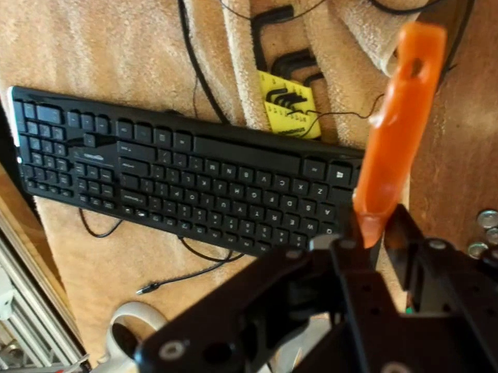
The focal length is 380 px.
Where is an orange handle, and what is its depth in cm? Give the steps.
Pixel: (404, 109)
Edges: (370, 126), (419, 142)
Apparent size = √((419 − 370)² + (142 − 126)²) = 52 px
Actual size ≈ 1.7 cm
Distance from the camera = focal length × actual size ÷ apparent size = 380 × 1.7 ÷ 52 = 12.4 cm
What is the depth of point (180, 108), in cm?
40.1
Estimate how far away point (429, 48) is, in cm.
10.9
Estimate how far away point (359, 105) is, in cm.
34.3
